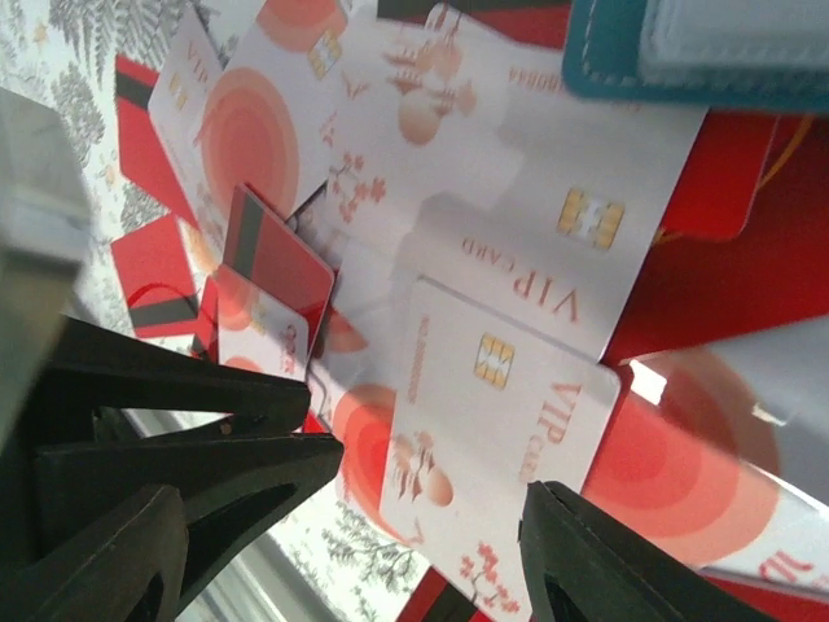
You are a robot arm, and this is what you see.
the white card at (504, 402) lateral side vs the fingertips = right
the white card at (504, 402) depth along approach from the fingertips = 3.9 centimetres
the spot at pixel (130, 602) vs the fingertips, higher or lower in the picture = lower
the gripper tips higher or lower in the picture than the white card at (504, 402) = lower
